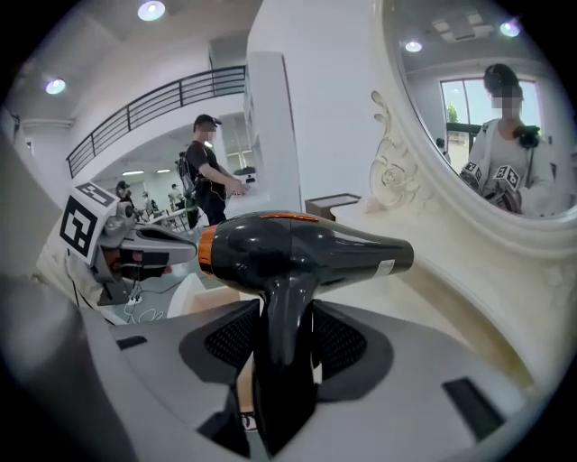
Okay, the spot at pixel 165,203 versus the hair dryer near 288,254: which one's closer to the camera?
hair dryer near 288,254
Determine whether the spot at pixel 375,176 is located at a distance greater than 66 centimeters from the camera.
No.
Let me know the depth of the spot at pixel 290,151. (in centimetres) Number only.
89.5
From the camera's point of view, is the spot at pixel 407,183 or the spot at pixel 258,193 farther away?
spot at pixel 258,193
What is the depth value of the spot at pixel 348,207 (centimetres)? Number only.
39.1
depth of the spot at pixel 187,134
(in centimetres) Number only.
232.7
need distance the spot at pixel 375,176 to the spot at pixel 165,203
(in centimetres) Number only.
488.1
